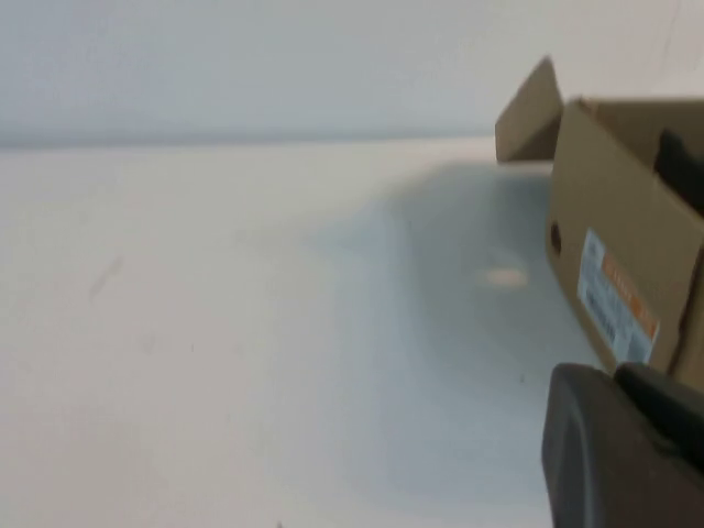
Input: Where along the depth axis is the spot at pixel (x=677, y=457), counting from the camera, in millimeters? No need to be exact. Leave out the unit.
Output: 81
Input: Where along the depth axis is the spot at pixel (x=73, y=278), counting from the camera, in millimeters? No need to be exact. Leave out the unit.
Output: 503
Input: Where along the depth axis is the spot at pixel (x=111, y=292), counting from the camera, in millimeters? No need to be exact. Leave out the unit.
Output: 486
Input: Where along the depth axis is the spot at pixel (x=180, y=293), counting from the camera, in millimeters? No need to be exact. Leave out the unit.
Output: 483
Input: Where along the depth axis is the spot at pixel (x=377, y=39), counting from the camera, in millimeters? No need to be exact. Leave out the unit.
Output: 694
